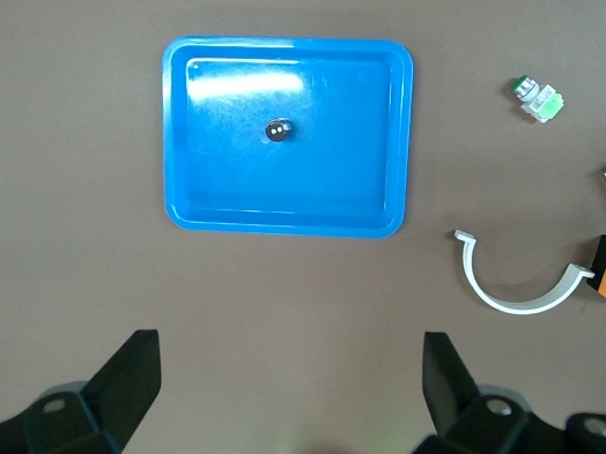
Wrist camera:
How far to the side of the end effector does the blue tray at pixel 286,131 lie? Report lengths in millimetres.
34mm left
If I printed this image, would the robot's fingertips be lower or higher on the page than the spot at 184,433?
higher
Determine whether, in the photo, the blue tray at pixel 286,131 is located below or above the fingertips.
above
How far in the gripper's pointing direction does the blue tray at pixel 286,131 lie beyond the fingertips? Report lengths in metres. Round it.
0.43m
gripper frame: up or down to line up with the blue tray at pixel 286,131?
up
